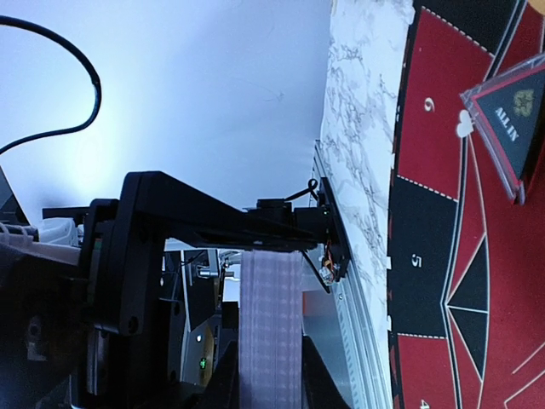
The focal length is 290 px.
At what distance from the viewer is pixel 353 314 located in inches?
14.14

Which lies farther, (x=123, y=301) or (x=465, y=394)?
(x=465, y=394)

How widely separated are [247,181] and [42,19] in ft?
2.008

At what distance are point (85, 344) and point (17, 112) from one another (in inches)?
29.80

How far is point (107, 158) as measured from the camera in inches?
25.30

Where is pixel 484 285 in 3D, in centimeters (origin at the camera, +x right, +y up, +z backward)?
(11.8, -4.5, -12.3)

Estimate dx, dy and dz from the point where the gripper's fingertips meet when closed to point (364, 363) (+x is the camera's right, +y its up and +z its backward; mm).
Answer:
(117, -141, -209)

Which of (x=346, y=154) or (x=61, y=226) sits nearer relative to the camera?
(x=61, y=226)

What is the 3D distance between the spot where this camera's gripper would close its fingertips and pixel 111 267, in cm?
6.6

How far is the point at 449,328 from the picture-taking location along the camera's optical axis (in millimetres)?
151

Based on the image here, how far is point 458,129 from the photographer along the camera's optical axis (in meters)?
0.147

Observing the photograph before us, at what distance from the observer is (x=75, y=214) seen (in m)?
0.370

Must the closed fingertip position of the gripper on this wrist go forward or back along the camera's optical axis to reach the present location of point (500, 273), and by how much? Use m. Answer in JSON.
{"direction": "forward", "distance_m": 0.018}

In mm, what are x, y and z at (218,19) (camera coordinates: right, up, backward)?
(-84, 326, -452)

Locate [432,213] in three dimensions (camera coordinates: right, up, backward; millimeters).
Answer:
(116, -8, -183)

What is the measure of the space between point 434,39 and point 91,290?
24.0 cm

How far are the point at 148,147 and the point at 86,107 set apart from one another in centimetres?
17.5

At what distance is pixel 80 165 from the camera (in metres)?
0.649

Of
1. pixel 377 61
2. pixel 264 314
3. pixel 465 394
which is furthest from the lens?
pixel 377 61

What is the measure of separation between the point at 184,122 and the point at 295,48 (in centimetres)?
27.5

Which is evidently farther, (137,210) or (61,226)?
(61,226)

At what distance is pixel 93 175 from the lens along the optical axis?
2.206 feet

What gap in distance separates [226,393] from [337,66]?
0.455 meters

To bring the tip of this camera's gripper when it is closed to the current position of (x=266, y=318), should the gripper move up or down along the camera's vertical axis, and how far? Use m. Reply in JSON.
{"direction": "up", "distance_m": 0.020}

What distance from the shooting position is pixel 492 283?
0.383ft

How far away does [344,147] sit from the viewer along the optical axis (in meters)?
0.412

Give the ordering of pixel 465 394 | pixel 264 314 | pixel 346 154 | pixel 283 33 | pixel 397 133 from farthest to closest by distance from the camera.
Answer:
pixel 283 33 > pixel 346 154 > pixel 397 133 > pixel 465 394 > pixel 264 314
